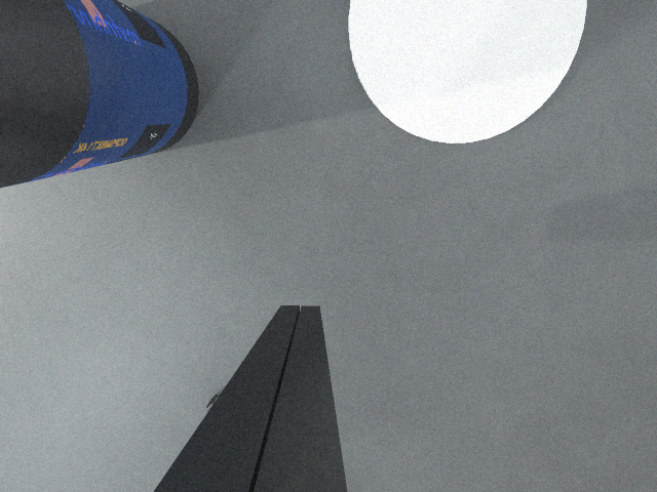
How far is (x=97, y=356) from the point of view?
0.206 metres

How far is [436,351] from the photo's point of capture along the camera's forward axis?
20.6 cm

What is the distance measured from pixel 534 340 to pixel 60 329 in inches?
9.33

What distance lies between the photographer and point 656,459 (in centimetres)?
22.9

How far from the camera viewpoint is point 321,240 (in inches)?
7.38

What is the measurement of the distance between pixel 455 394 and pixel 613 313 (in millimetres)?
88

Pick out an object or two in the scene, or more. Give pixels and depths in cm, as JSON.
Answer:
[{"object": "coaster", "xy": [462, 60], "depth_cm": 16.1}, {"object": "bottle", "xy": [87, 87], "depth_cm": 9.0}]

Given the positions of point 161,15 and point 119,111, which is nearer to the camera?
point 119,111

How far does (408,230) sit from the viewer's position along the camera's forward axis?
18.6 cm

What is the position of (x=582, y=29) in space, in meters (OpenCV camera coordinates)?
(0.099, -0.084, 0.158)

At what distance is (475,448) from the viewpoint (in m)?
0.226

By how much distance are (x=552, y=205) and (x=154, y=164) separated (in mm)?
178

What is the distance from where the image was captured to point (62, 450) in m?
0.224

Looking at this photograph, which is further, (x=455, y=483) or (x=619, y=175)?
(x=455, y=483)

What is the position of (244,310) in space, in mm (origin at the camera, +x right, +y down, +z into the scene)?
(-41, 31, 198)

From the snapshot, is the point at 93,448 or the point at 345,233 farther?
the point at 93,448

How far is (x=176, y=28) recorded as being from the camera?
6.30 inches

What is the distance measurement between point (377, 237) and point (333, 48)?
8.2 cm
